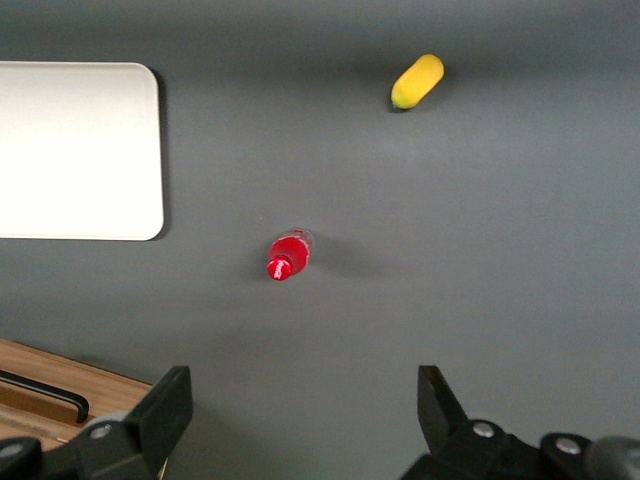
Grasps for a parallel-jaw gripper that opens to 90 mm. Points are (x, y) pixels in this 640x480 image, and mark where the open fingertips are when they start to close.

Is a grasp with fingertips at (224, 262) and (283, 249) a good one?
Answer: No

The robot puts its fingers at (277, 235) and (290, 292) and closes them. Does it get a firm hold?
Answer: Yes

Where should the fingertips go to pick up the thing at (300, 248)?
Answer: [[266, 248], [306, 270]]

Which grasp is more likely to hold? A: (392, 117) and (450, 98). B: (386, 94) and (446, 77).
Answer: B

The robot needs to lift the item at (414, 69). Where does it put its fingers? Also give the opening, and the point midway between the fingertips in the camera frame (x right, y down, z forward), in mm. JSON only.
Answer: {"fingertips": [[400, 68], [430, 99]], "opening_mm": 63, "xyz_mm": [132, -228, 559]}

